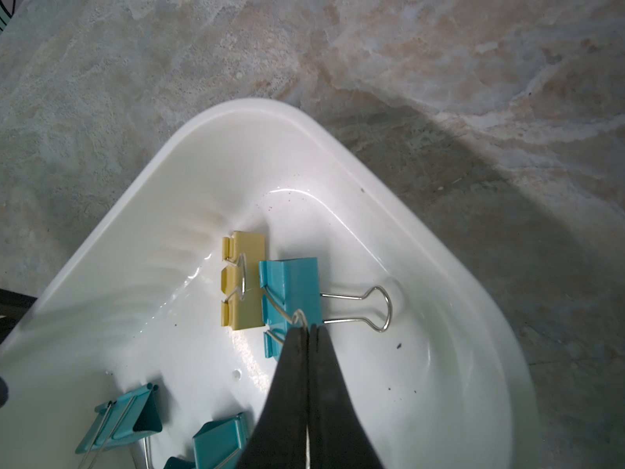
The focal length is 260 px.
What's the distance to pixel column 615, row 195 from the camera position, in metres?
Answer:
0.117
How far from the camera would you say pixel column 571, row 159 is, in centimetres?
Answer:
12.5
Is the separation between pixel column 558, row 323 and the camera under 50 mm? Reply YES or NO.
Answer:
NO
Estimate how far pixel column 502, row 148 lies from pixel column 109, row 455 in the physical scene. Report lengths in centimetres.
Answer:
27.9
